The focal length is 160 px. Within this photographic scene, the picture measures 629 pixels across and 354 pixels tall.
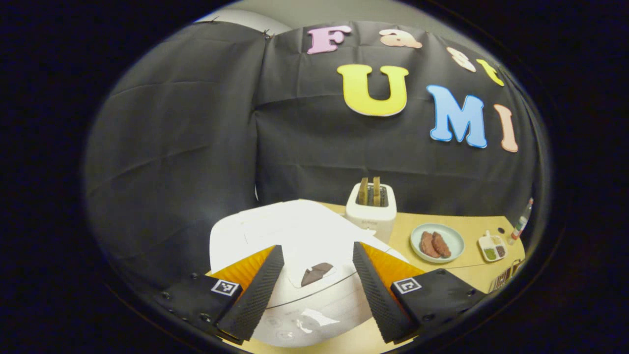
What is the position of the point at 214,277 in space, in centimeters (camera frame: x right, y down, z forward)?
(-6.8, 7.5, 6.9)

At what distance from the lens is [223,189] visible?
2.560ft

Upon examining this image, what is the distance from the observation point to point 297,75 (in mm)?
708

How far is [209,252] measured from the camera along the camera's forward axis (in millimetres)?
681

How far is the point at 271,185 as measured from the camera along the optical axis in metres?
0.965

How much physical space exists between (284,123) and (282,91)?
0.748 feet

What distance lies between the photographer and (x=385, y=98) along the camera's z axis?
0.575 meters

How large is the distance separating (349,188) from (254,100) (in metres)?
0.854

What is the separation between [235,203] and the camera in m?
0.863

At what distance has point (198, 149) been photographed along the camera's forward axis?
613mm

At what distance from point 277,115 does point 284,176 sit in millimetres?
413

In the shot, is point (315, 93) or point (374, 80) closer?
point (374, 80)

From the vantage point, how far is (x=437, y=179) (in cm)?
57.4

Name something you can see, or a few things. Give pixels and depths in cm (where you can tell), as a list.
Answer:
- white toaster (370, 212): 37.4 cm
- divided dish (494, 251)
- white rice cooker (295, 231)

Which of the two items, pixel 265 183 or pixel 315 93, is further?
pixel 265 183

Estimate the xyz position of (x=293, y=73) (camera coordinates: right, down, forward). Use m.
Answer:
(-0.126, -0.691, 0.714)

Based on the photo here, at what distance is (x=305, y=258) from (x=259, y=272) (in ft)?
0.324
